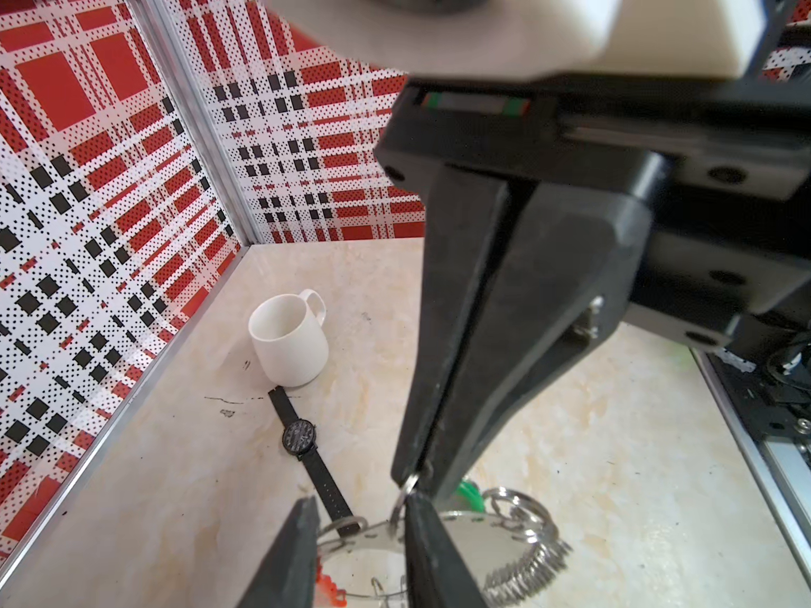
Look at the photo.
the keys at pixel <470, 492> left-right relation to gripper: right
